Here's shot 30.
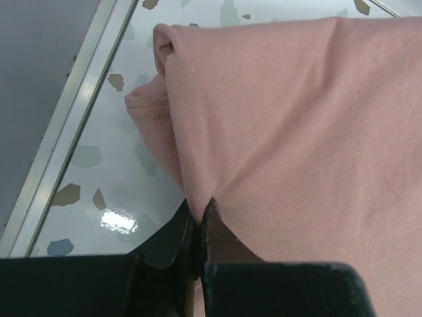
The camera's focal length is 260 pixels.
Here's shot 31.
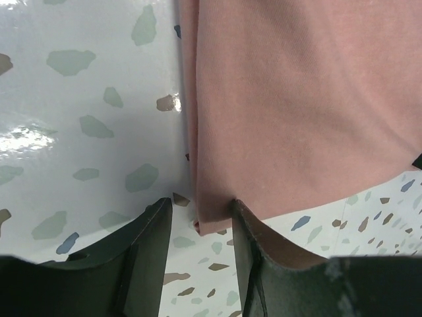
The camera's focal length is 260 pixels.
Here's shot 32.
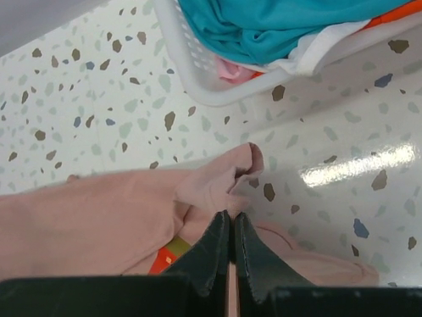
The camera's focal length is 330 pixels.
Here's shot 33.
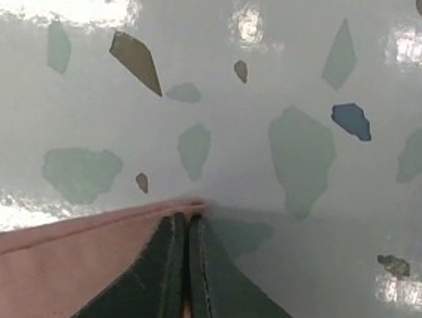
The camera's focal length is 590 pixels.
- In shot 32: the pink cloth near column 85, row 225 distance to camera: 45.0 cm.
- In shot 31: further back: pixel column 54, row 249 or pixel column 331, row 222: Pixel column 331, row 222.
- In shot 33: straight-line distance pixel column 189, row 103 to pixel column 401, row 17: 5.3 cm.
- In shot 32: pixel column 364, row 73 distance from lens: 34.5 cm.
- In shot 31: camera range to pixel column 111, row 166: 12.8 cm.
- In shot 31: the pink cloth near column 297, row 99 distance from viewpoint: 13.3 cm.
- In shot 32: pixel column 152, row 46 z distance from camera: 45.3 cm.
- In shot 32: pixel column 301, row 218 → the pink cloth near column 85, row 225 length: 28.3 cm.
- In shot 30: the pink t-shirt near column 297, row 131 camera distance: 16.6 cm.
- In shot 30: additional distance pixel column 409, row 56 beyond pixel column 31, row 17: 5.9 cm.
